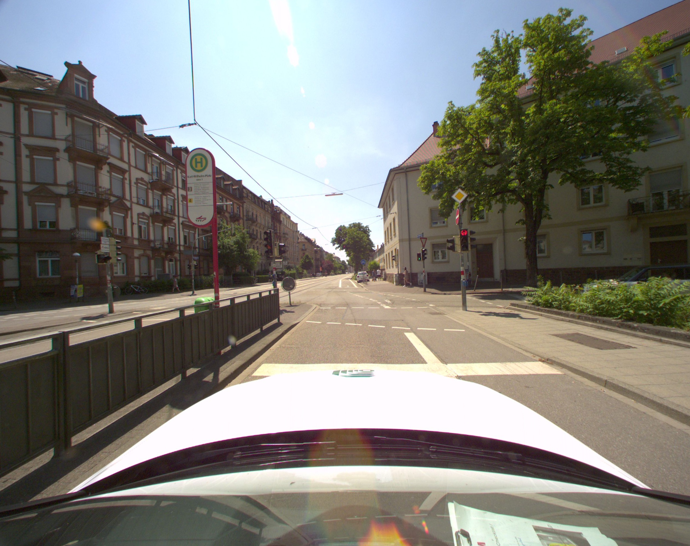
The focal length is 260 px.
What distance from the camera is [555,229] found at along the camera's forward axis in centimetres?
1799

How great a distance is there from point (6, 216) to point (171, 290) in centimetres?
1184

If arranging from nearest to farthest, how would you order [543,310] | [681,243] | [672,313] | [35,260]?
[672,313] → [543,310] → [681,243] → [35,260]

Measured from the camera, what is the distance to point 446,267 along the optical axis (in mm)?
21798

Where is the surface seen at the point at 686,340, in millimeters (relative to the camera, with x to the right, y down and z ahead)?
(5858, 1187, 4497)

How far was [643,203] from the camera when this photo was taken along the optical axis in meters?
14.8

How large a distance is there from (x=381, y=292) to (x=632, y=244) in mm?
15643

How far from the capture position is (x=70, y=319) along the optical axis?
9.94m

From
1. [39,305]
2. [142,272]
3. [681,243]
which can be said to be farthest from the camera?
[142,272]

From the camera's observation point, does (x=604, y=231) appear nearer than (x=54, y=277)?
Yes

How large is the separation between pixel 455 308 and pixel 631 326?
527 cm

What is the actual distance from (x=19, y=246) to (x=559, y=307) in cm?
3393

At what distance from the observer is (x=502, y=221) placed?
1979 centimetres

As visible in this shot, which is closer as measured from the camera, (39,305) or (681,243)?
(681,243)

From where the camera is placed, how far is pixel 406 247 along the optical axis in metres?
23.1

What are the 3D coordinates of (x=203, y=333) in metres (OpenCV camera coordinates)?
(-2.26, 0.94, 3.99)

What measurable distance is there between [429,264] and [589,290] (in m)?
15.7

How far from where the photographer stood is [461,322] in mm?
7692

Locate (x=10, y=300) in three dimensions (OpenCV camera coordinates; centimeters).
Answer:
(-2541, 215, 1932)

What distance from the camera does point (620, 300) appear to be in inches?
240

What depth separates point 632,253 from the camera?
1571 cm

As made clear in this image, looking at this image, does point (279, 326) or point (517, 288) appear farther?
point (517, 288)

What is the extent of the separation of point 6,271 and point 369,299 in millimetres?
27469
